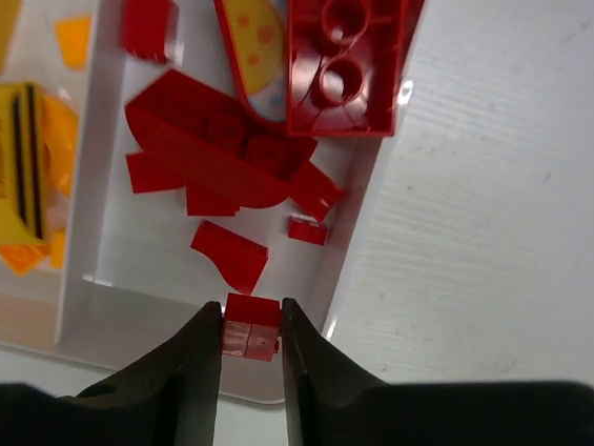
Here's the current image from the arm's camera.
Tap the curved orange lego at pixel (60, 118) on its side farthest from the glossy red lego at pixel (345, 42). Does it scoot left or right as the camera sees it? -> Right
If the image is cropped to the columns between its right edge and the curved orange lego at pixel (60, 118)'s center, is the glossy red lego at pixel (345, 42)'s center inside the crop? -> Yes
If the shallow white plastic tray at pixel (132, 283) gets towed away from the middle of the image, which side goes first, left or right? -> Left
